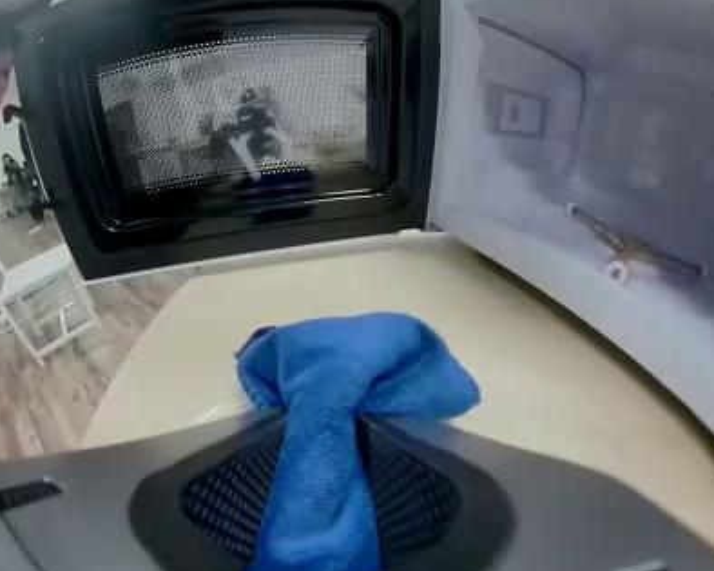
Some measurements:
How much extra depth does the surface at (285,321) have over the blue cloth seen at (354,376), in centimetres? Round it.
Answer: 8
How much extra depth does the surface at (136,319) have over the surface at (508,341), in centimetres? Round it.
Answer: 115
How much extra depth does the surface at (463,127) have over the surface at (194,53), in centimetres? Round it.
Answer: 8
